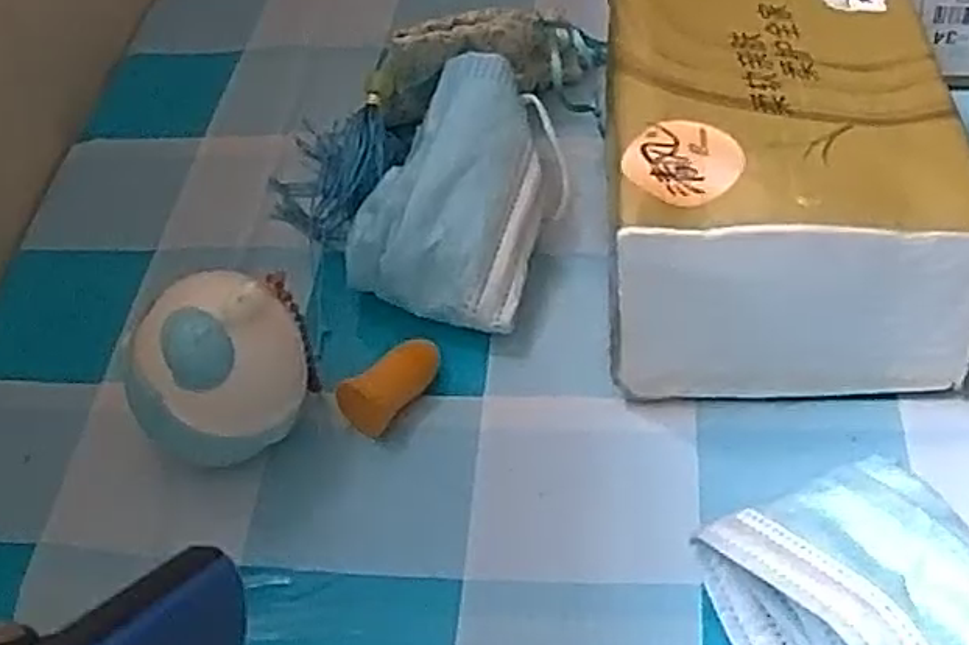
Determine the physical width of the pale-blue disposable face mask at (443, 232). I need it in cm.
4.3cm
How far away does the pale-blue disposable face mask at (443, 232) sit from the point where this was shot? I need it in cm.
31.3cm
